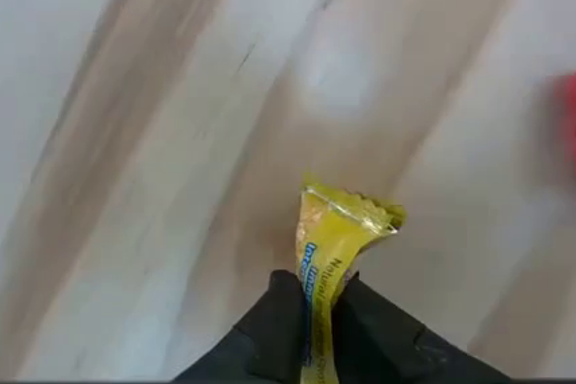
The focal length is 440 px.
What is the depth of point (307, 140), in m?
0.116
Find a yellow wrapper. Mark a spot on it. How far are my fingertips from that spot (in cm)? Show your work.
Where the fingertips would meet: at (317, 290), depth ≈ 11.0 cm
Yellow wrapper: at (346, 218), depth ≈ 9.5 cm
Ahead = object depth − fingertip depth = 9.5 − 11.0 = -1.5 cm
Right of the fingertips ≈ 0.5 cm
Down from the fingertips ≈ -1.8 cm
Total distance = √(ahead² + right² + down²) = √((-1.5)² + 0.5² + (-1.8)²) = 2.4 cm
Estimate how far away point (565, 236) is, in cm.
13.0
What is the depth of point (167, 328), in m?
0.126
